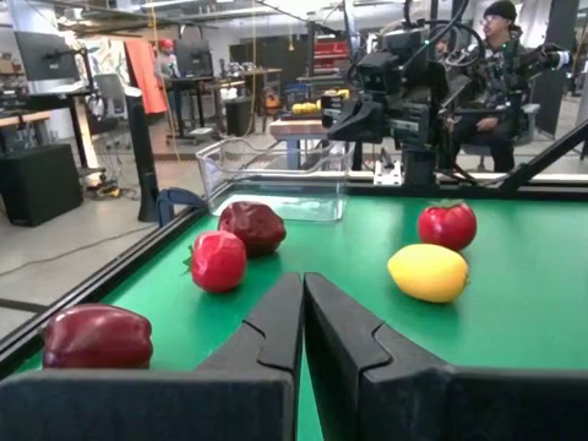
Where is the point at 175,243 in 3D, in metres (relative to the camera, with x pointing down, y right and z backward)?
(0.033, -0.175, -0.574)

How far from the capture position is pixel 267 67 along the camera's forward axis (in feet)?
17.080

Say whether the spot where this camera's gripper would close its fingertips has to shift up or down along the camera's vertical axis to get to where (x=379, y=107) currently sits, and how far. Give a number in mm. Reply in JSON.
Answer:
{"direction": "up", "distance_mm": 175}

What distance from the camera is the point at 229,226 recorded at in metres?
0.491

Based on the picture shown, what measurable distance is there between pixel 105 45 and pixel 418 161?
450.0 cm

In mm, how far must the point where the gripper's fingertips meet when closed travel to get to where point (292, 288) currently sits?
17

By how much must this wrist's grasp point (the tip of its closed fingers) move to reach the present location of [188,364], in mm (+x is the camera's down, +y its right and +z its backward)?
(103, -94, -223)

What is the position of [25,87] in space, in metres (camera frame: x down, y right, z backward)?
(-1.285, -2.597, -3.648)

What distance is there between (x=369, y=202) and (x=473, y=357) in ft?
1.306

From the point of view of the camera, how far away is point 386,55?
1.820ft

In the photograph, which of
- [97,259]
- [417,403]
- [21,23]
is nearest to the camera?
[417,403]

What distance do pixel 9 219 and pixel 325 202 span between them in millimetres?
3644

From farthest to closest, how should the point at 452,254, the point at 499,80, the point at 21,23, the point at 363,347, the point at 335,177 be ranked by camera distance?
the point at 21,23 > the point at 499,80 > the point at 335,177 > the point at 452,254 > the point at 363,347

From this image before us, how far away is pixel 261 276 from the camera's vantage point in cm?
47.4

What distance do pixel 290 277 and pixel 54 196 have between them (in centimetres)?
389.8

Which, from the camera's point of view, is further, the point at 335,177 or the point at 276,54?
the point at 276,54

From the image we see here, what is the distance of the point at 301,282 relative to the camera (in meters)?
0.098

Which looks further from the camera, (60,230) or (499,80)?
(60,230)

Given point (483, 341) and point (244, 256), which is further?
point (244, 256)

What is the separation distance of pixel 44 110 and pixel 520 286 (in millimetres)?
4172

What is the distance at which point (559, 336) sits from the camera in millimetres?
355

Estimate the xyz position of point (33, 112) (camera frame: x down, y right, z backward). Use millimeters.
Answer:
(-960, -2304, -3349)

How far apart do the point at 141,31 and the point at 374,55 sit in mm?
5194

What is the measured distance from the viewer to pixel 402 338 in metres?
0.069

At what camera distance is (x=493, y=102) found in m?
1.957

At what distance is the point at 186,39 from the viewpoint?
488.6cm

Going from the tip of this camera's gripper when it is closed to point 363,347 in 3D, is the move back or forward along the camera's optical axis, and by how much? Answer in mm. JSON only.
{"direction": "back", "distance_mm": 44}
